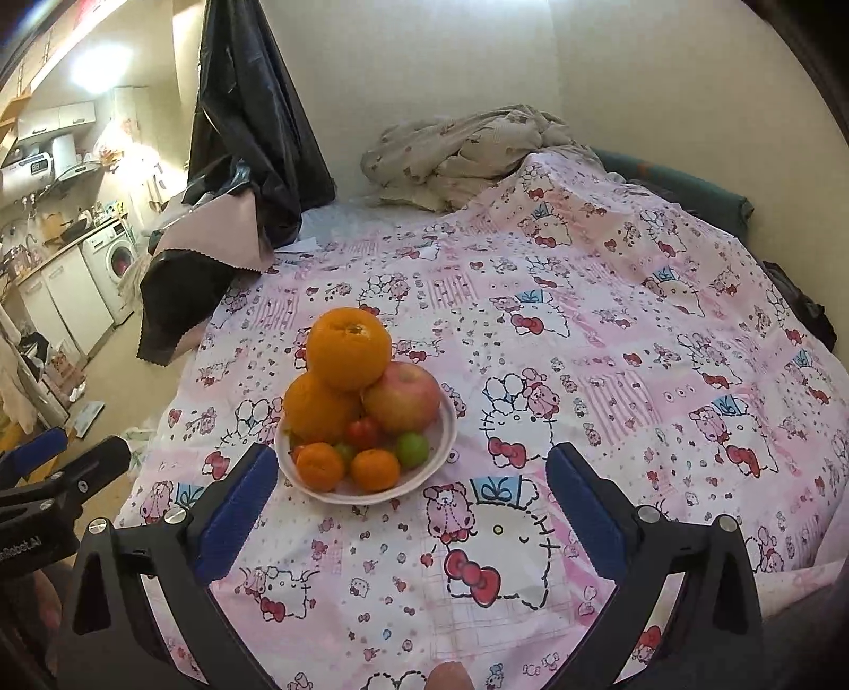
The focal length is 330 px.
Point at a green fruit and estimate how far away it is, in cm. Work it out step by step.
Pixel: (411, 446)
Edges: (403, 433), (420, 464)
Size in the image = sqrt((420 - 403)^2 + (464 - 433)^2) = 35 px
Real size ≈ 3.4 cm
Distance from the camera = focal length * real size / size in the image = 330 * 3.4 / 35 = 32.1 cm
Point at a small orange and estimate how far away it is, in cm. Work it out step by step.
Pixel: (349, 346)
Edges: (315, 321), (380, 375)
Size in the image = sqrt((380 - 315)^2 + (375 - 321)^2) = 85 px
Real size ≈ 7.9 cm
Distance from the camera = focal length * real size / size in the image = 330 * 7.9 / 85 = 30.7 cm
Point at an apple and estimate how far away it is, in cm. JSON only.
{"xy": [405, 396], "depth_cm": 31.2}
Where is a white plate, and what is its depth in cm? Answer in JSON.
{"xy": [440, 434], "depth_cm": 33.5}
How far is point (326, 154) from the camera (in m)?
1.381
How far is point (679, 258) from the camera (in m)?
0.490
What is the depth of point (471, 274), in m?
0.611
